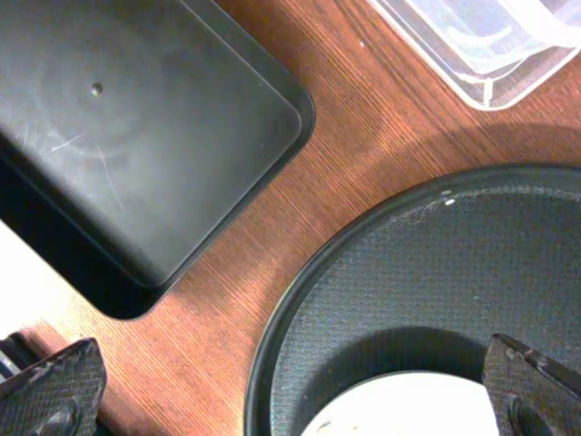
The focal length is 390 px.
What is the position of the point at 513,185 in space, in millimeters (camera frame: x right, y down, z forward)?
(146, -21, 253)

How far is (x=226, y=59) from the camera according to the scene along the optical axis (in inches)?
10.37

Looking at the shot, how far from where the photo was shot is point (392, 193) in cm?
26.6

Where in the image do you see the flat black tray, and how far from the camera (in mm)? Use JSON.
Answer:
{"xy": [116, 133], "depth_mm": 275}

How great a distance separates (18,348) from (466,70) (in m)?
0.374

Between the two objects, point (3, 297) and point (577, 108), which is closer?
point (577, 108)

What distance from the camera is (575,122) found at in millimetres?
252

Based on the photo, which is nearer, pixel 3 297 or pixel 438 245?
pixel 438 245

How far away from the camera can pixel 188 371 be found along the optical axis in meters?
0.294

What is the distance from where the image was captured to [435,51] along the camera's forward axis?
0.250 metres

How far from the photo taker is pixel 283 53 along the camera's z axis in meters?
0.263

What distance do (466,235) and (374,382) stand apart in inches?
4.61

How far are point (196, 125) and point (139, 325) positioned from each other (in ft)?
0.500

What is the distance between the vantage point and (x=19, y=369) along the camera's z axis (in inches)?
11.25

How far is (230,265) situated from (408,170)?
14.0cm

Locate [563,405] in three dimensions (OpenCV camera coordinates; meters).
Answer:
(0.048, 0.033, 0.067)

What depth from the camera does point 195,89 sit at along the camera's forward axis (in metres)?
0.267

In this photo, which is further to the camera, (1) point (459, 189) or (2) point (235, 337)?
(2) point (235, 337)
